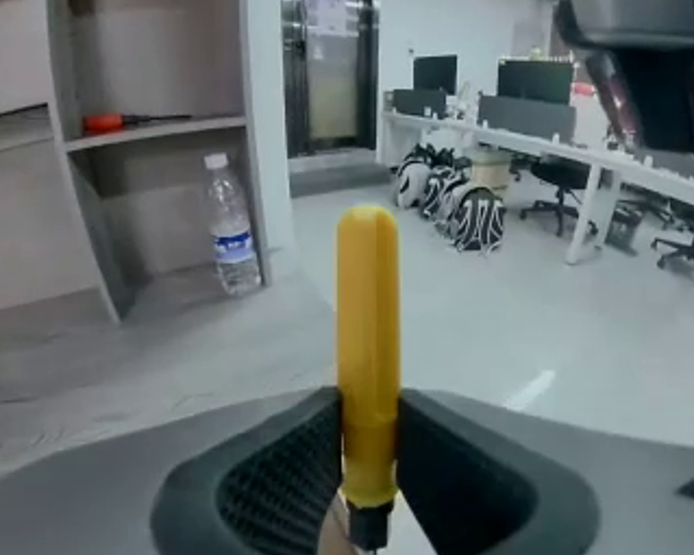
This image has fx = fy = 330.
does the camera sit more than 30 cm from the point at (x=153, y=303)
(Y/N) Y
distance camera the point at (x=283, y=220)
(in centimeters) 67.5 cm
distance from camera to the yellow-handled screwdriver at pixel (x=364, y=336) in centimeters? 11.1 cm
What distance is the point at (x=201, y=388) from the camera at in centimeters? 38.7 cm
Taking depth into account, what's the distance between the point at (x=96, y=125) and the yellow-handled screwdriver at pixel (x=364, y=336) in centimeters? 51.0 cm
